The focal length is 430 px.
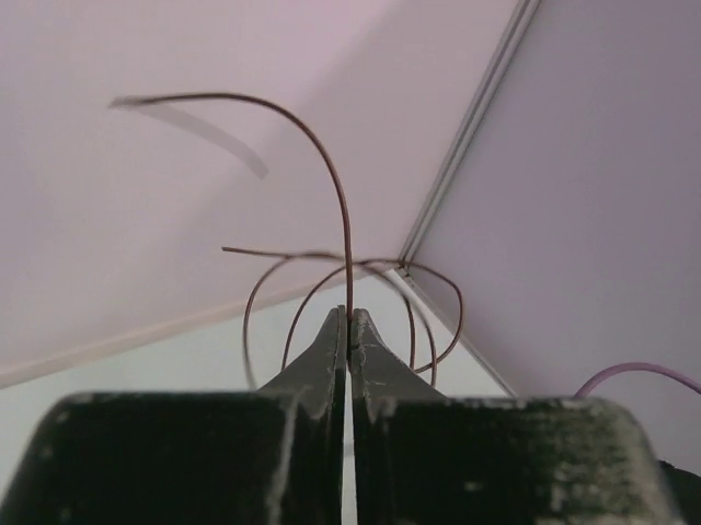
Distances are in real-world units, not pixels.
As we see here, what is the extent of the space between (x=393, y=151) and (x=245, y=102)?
0.327 metres

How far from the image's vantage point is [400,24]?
0.605 metres

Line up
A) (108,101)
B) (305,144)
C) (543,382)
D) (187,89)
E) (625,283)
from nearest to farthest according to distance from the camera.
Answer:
1. (108,101)
2. (187,89)
3. (305,144)
4. (625,283)
5. (543,382)

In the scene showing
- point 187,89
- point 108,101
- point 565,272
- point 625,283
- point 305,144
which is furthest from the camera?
point 565,272

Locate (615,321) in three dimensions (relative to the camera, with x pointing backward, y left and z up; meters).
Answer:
(-0.745, -0.458, -0.097)

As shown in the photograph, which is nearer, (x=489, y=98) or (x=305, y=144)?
(x=305, y=144)

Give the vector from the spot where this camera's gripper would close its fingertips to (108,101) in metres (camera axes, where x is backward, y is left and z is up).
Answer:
(-0.303, 0.260, 0.194)

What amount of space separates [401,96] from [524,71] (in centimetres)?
25.0

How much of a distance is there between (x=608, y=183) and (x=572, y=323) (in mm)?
268

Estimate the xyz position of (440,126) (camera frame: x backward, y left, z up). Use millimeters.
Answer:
(-832, -169, 273)

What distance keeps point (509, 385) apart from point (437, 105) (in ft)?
1.958

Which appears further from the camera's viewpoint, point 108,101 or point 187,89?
point 187,89

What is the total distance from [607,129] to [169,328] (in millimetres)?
803

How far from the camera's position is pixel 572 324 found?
808 millimetres

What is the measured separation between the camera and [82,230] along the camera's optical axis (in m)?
0.534

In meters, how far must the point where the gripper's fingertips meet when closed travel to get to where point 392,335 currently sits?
0.747

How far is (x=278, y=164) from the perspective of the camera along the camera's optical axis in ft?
2.133

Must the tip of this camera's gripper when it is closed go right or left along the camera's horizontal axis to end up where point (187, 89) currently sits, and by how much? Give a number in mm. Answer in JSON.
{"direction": "left", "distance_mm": 191}

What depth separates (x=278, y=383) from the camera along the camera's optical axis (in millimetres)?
87

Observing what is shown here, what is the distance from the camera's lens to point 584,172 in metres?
0.731

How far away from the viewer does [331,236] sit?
86.1cm

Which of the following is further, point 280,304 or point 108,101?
point 280,304

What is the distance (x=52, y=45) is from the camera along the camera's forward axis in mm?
392

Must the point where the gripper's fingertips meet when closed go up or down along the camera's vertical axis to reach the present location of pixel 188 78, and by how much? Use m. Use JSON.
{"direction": "up", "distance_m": 0.232}

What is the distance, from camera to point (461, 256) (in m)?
0.976

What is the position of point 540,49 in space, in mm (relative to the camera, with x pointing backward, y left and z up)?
(-740, -325, 378)

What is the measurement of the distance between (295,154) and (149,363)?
0.407 m
